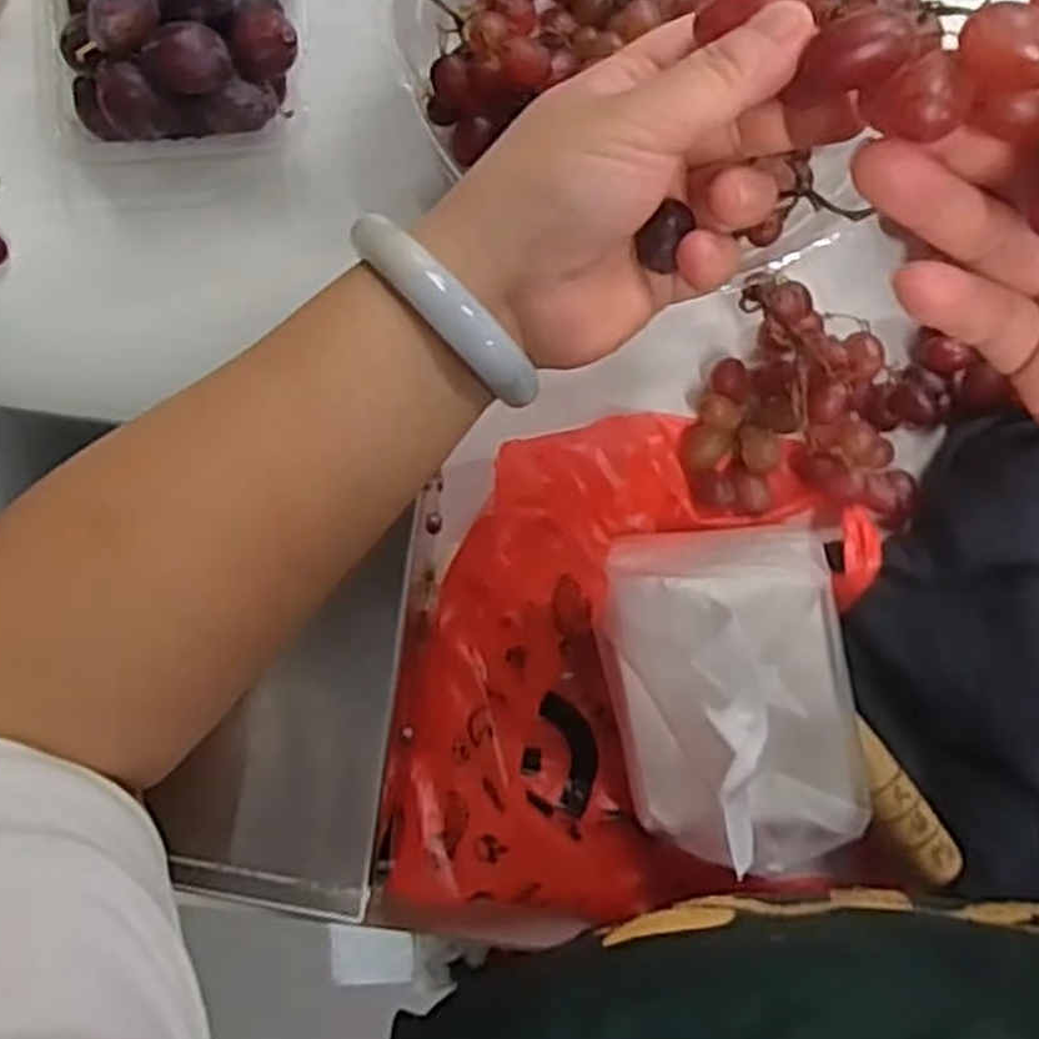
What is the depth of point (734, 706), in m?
0.38
